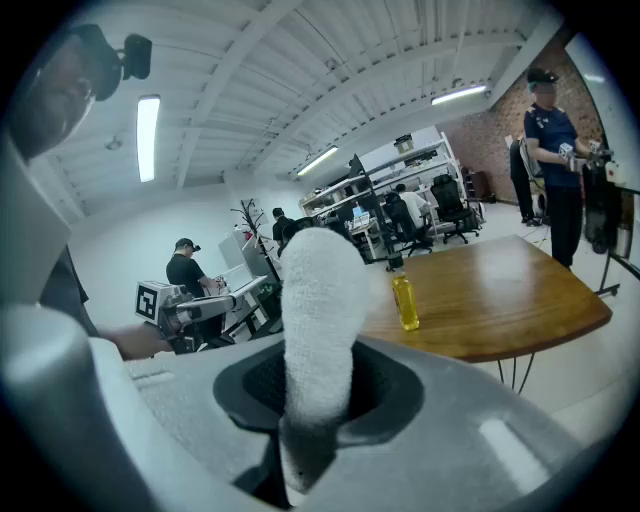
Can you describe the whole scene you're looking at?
I'm in a bright workshop or office with a white beamed ceiling, long ceiling lights and a brick wall on one side. A wooden table is nearby, and several people are standing or sitting around the room among desks, shelves and office chairs. A white, fuzzy-textured object is right in front of me at my gripper.
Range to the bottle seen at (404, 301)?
Approximately 0.32 m.
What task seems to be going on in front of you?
A white, fuzzy-textured object seems to be being handled with the gripper near a wooden table.
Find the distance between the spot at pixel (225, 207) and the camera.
Approximately 2.66 m.
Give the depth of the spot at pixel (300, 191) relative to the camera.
Approximately 4.43 m.
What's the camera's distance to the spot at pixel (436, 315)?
Approximately 0.34 m.
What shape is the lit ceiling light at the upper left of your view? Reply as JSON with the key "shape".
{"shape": "long rectangle"}
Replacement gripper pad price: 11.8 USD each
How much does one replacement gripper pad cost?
11.8 USD
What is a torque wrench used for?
It is used to tighten a bolt or nut to a set amount of torque.
